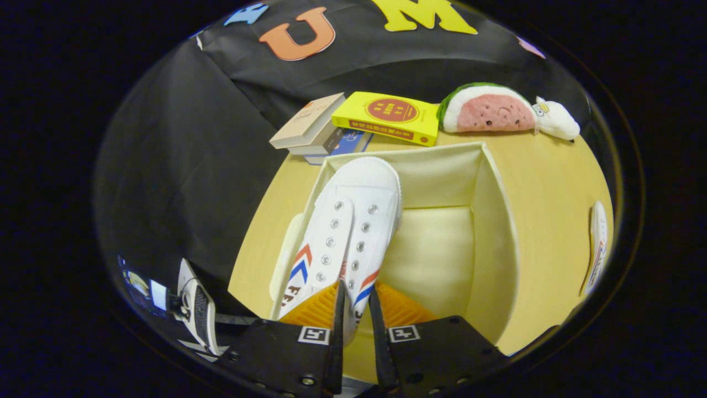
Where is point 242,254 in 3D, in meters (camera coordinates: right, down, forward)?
(-0.328, 0.168, 0.402)

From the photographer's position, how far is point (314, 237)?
14.7 cm

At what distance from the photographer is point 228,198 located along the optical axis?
2.208 ft

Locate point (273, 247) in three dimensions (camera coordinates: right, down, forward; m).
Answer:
(-0.203, 0.124, 0.376)

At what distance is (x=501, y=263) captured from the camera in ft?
0.350

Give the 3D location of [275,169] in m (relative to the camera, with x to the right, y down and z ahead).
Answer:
(-0.440, -0.201, 0.856)

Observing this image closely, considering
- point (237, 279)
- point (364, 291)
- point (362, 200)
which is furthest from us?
point (237, 279)

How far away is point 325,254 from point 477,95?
1.479ft

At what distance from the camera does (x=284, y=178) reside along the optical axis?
52.8cm

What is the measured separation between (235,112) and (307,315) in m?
0.944

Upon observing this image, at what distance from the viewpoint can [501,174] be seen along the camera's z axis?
277mm

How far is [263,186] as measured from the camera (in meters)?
0.817

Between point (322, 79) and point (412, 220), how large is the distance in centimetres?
69.7

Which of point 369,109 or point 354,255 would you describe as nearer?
point 354,255

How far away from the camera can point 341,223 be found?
142mm

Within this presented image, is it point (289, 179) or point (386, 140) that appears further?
point (289, 179)

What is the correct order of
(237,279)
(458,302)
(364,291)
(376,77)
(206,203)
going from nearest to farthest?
(364,291)
(458,302)
(237,279)
(376,77)
(206,203)

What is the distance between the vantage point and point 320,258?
0.135 metres

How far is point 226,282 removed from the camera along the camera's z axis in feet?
2.154

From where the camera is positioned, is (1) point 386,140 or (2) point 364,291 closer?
(2) point 364,291

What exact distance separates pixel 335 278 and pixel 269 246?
0.334 metres

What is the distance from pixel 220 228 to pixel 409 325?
2.962 feet

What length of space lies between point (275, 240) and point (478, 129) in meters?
0.587
